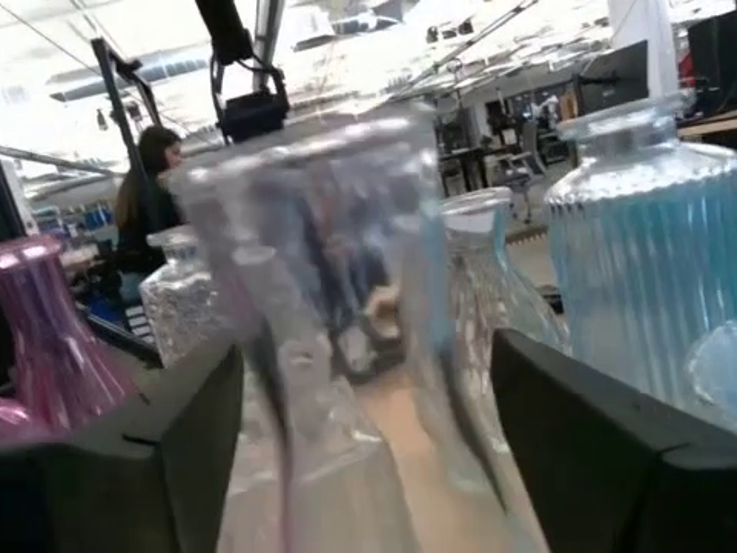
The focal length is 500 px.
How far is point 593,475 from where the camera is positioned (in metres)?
0.074

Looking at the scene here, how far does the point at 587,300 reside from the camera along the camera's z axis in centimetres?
16.4

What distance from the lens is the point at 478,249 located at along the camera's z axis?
0.731 ft

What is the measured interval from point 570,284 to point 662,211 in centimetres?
3.7

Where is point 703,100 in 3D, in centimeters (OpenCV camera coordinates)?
(225.0, -118.7, 358.5)

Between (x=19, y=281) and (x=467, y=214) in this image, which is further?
(x=467, y=214)

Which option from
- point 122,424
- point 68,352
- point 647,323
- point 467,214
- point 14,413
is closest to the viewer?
point 122,424

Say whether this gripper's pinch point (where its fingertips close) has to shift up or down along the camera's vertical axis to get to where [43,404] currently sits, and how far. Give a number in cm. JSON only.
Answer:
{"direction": "down", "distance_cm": 2.9}

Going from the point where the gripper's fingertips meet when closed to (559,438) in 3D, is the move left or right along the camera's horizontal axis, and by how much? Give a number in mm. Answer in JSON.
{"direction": "right", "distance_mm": 30}

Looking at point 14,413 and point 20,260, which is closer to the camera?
point 14,413

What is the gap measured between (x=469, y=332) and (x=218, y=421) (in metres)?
0.156

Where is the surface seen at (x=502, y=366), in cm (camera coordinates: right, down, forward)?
(2.6, 1.8, 10.2)

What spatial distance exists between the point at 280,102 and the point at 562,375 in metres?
0.610

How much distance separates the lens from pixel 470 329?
0.225 m

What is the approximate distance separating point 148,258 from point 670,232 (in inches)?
83.63

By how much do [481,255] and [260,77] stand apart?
0.521 meters

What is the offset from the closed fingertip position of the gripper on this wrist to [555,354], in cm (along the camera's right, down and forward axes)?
(3.3, -0.4, -1.7)

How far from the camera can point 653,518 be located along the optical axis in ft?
0.205

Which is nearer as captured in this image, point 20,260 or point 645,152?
point 645,152

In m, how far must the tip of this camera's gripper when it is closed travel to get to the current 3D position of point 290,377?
0.022

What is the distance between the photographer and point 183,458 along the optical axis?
0.071 meters

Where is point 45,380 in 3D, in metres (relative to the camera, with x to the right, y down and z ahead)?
(-0.119, 0.038, 0.173)

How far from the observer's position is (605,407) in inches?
2.85

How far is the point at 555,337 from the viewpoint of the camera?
0.720ft

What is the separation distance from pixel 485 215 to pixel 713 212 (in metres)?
0.089

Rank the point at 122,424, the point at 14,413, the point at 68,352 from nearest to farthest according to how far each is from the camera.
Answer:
the point at 122,424
the point at 14,413
the point at 68,352

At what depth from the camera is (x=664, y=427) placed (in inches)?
2.63
